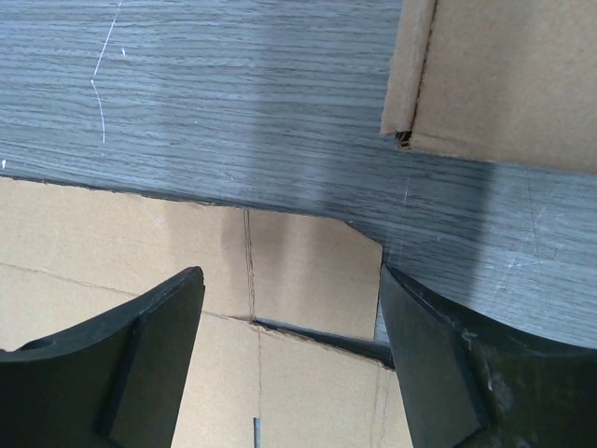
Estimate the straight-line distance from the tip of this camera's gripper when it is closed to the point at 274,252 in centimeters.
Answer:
1.8

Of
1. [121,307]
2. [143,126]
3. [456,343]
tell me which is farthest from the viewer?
[143,126]

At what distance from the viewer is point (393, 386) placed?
6.50 inches

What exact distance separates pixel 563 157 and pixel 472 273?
80 mm

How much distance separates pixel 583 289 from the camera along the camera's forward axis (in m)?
0.13

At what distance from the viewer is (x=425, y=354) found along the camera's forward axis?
9.8cm

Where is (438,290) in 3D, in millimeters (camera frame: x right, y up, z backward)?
(58, -25, -145)

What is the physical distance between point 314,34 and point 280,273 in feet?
0.32

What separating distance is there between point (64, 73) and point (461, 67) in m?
0.18

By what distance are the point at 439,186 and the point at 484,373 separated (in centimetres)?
8.0

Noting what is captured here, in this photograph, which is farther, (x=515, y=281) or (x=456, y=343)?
(x=515, y=281)

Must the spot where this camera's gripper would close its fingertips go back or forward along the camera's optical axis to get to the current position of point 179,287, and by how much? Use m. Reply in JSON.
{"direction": "back", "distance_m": 0.029}

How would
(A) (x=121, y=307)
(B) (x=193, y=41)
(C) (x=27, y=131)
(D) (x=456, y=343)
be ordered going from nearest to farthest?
(D) (x=456, y=343)
(A) (x=121, y=307)
(B) (x=193, y=41)
(C) (x=27, y=131)

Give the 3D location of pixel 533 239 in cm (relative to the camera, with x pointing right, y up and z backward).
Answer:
(8.4, -0.4, -12.8)

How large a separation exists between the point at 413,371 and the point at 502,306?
2.15 inches

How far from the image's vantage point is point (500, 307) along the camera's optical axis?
0.14 m

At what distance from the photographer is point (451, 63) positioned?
0.224 ft

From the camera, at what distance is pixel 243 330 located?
0.18 meters

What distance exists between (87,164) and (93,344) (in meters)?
0.14

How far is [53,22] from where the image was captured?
0.552 feet

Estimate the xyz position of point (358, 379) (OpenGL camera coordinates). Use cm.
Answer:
(3.0, -7.0, -17.0)

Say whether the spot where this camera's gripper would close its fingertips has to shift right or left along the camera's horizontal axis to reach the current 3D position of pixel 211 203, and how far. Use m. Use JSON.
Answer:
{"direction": "left", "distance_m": 0.036}

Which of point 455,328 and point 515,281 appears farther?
point 515,281

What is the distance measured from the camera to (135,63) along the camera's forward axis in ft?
0.53

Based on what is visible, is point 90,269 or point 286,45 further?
point 90,269

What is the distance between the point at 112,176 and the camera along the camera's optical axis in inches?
7.25

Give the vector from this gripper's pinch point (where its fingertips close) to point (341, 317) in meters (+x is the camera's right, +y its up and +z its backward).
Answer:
(0.024, -0.022, -0.014)
